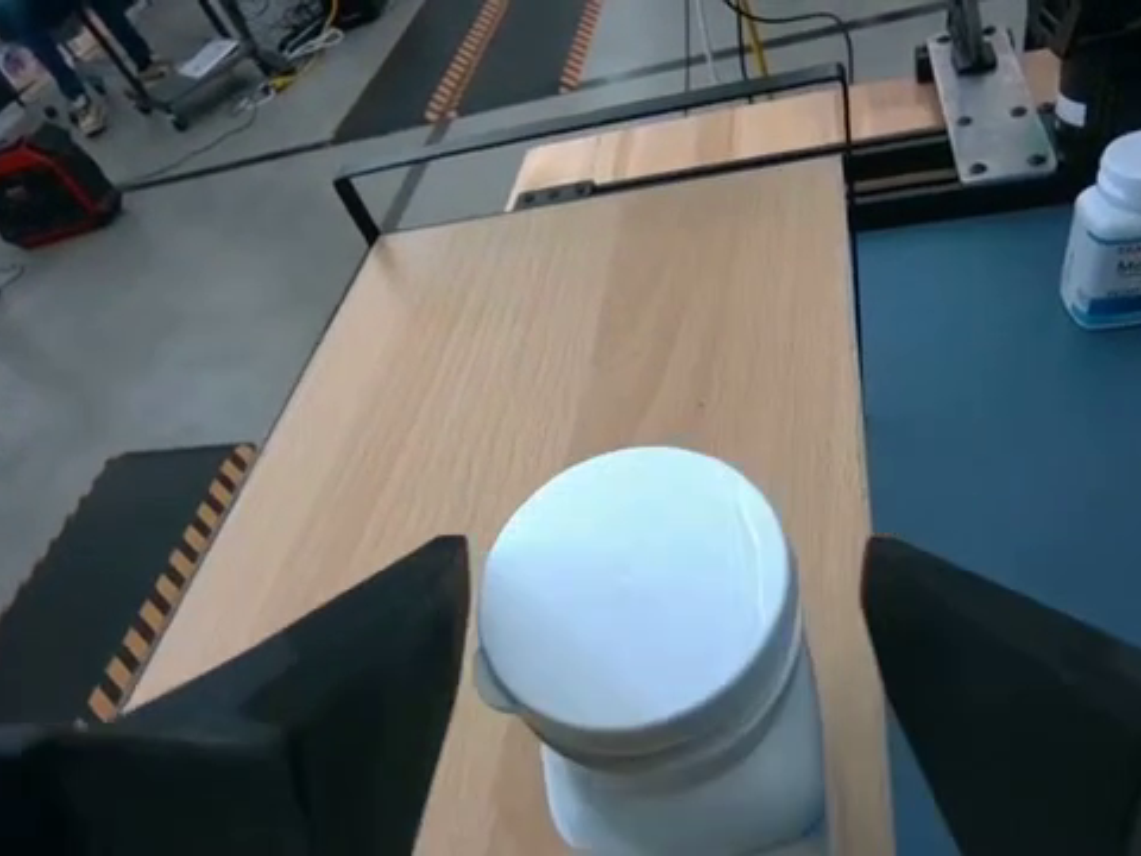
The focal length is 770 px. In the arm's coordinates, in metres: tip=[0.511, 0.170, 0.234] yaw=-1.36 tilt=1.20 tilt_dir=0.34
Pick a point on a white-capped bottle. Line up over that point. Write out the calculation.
White-capped bottle: pixel (640, 631)
Going straight down, the gripper lands at: (757, 768)
Gap right in the image: about -0.002 m
Gap up in the image: about -0.017 m (measured in the arm's xy plane; from this camera angle, the point appears above the landing spot)
Image right, in the arm's axes = (cos(yaw), sin(yaw)) = (cos(-1.36), sin(-1.36)) = (0.209, -0.978)
Image up, in the arm's axes = (-sin(yaw), cos(yaw)) = (0.978, 0.209)
Move = gap right * image right + gap up * image up = -0.002 * (0.209, -0.978) + (-0.017) * (0.978, 0.209) = (-0.017, -0.002) m
New position = tip + move = (0.511, 0.170) + (-0.017, -0.002) = (0.494, 0.168) m
Length of the move = sqrt((-0.017)^2 + (-0.002)^2) = 0.017 m
Lined up before the move (within 0.02 m)? 0.017 < 0.02, so yes
